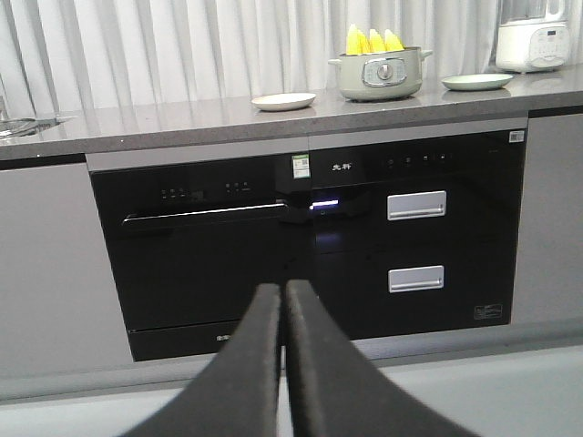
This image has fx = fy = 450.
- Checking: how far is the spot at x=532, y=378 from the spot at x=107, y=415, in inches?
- 50.6 inches
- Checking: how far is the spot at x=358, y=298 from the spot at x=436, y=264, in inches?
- 9.9 inches
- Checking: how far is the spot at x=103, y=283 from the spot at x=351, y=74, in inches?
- 36.7 inches
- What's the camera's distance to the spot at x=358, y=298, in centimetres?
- 137.8 centimetres
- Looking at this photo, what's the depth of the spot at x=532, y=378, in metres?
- 1.349 metres
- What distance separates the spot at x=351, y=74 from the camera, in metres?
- 1.291 metres
